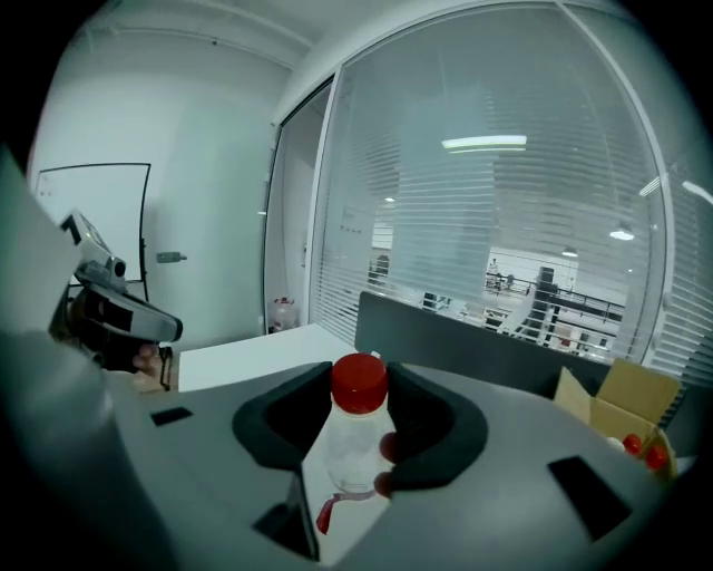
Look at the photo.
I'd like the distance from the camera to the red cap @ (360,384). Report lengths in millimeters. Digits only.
91

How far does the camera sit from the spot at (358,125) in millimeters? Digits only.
604

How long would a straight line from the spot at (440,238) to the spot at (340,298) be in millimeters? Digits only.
477

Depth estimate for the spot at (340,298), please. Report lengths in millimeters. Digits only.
744

